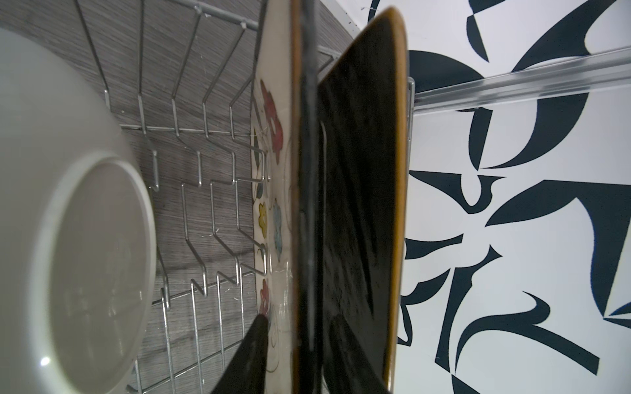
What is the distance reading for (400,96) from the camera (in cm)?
7.7

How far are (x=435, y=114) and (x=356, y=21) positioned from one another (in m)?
0.261

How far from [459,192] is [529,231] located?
111mm

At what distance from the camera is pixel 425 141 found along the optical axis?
0.489m

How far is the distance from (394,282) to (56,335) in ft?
0.396

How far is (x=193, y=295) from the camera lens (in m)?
0.246

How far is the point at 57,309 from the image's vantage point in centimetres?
7.5

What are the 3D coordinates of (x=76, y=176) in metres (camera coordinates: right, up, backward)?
(-0.089, 0.009, -0.088)

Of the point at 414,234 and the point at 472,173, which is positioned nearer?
the point at 472,173

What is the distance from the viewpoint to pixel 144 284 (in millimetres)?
154

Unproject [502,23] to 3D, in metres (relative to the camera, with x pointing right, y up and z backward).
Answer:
(0.278, 0.227, -0.305)

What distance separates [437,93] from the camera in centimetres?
45.9

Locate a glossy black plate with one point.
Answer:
[361,170]

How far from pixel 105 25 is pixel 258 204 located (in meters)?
0.190

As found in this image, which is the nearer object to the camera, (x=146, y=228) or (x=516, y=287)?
(x=146, y=228)

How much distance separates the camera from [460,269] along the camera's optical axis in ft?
1.291

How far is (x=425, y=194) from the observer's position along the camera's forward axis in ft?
1.529

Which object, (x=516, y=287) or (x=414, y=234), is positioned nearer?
(x=516, y=287)
